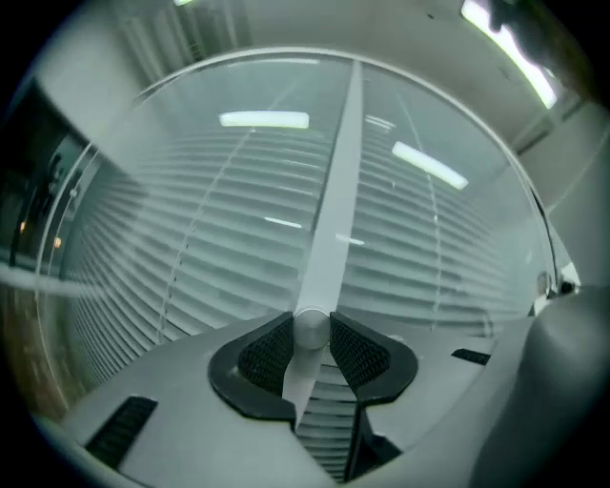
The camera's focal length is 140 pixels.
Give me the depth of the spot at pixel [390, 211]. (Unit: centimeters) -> It's 18.9 cm away.
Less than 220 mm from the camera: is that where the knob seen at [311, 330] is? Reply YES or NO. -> YES
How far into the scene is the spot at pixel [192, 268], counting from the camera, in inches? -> It's 5.8 in away.
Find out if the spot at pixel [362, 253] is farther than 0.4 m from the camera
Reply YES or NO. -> NO
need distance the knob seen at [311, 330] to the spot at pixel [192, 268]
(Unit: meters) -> About 0.154 m apart.
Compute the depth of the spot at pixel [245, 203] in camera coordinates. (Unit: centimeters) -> It's roughly 17.5 cm from the lens.
